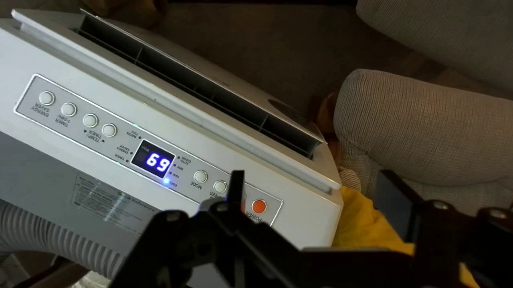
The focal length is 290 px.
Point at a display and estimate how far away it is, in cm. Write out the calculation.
Location: (152, 159)
Edges: (137, 151), (169, 167)
Apparent size = √((169 − 137)² + (167 − 151)²) = 36 px
Actual size ≈ 4.0 cm
Distance from the camera = focal length × actual size / apparent size = 290 × 4.0 / 36 = 32.2 cm
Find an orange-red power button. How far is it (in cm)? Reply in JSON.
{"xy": [259, 205], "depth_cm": 34.9}
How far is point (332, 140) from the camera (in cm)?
72.6
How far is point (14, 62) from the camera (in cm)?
31.6
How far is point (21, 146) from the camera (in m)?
0.342
